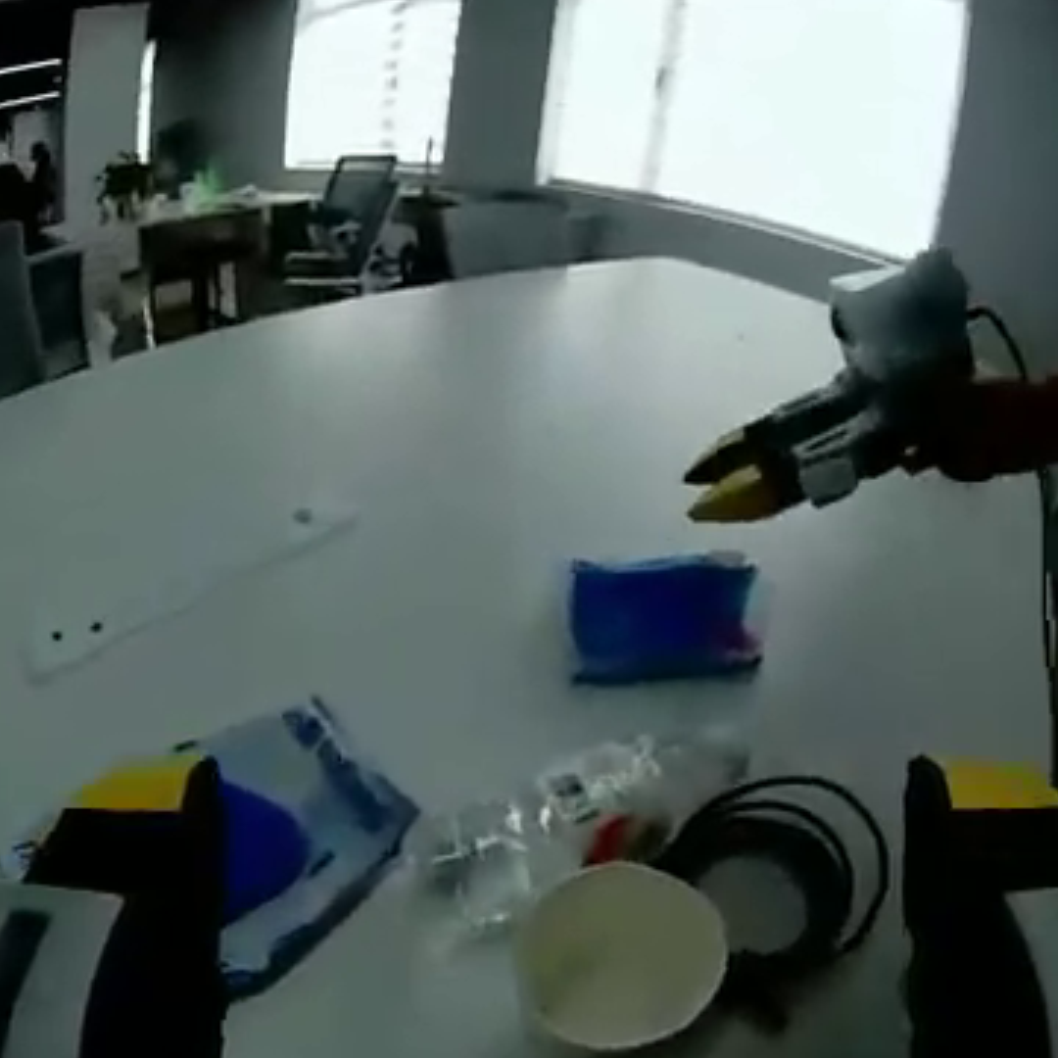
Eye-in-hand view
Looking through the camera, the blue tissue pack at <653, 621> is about 41 cm away.
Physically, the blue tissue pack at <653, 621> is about 12 cm in length.
